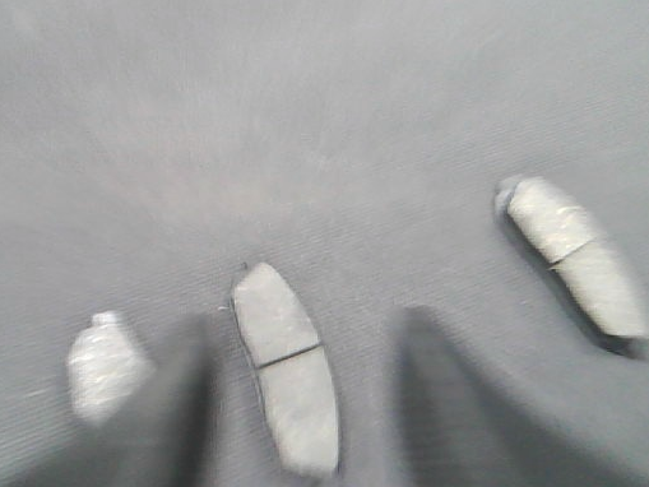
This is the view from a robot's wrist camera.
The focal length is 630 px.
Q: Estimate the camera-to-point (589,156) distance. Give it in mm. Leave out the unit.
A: 393
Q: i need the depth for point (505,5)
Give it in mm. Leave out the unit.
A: 435
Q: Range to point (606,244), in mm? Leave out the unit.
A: 369
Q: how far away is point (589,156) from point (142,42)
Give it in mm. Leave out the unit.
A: 285
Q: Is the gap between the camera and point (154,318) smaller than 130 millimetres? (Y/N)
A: N
